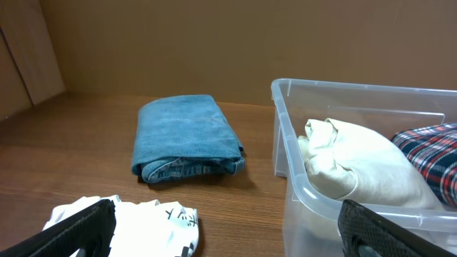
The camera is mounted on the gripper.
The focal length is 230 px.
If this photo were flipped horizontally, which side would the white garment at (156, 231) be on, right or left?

right

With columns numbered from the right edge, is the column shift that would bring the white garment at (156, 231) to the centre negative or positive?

negative

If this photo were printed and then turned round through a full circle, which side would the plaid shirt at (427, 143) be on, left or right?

right

